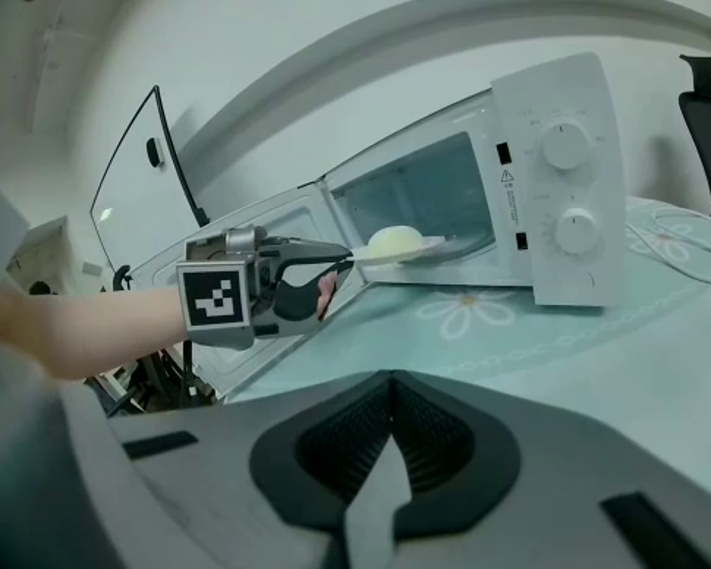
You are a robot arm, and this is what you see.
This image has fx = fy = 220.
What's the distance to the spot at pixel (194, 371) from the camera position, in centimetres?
32.0 centimetres from the camera.
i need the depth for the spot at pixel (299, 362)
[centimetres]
I'd estimate 37.2 centimetres.
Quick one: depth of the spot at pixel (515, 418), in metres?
Close to 0.058 metres.
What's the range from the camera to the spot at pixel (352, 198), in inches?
About 17.5 inches.
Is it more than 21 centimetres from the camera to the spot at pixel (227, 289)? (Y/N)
N
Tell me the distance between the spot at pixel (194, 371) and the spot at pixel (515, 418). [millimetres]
~419 millimetres
